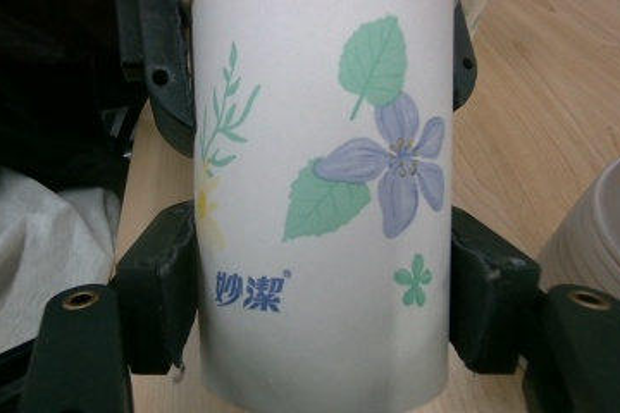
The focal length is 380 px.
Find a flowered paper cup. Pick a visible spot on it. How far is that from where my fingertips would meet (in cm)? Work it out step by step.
Where the fingertips would meet: pixel (307, 227), depth ≈ 11.2 cm
Flowered paper cup: pixel (322, 73), depth ≈ 6.6 cm
Ahead = object depth − fingertip depth = 6.6 − 11.2 = -4.6 cm
Right of the fingertips ≈ -0.1 cm
Down from the fingertips ≈ -3.0 cm
Distance = √(ahead² + right² + down²) = √((-4.6)² + (-0.1)² + (-3.0)²) = 5.5 cm
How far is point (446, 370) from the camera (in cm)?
8.0
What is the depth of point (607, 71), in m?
0.288
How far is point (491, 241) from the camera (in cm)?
7.6
